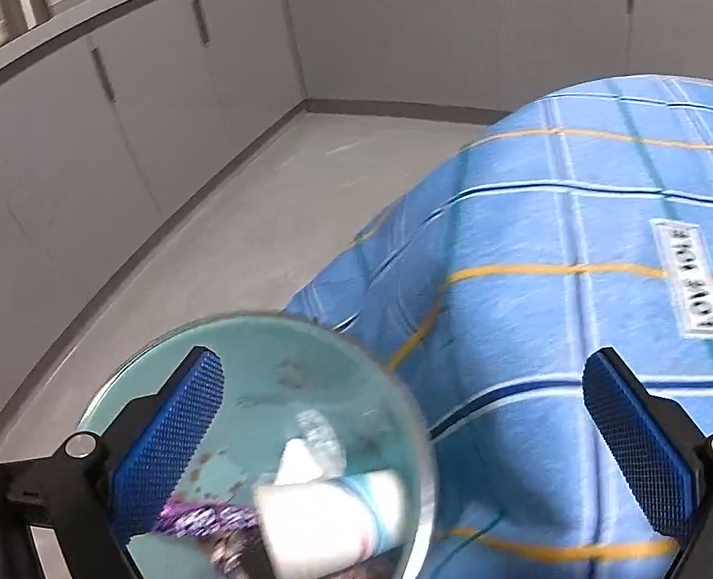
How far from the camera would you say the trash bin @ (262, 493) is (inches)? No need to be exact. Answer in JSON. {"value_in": 9}
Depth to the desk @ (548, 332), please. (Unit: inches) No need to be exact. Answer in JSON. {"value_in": 8}
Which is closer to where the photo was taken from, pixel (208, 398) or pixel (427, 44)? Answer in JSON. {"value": "pixel (208, 398)"}
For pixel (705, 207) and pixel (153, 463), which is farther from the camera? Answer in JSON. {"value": "pixel (705, 207)"}
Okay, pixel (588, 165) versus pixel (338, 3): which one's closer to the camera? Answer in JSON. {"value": "pixel (588, 165)"}
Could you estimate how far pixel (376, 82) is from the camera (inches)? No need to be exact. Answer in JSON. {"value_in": 62}
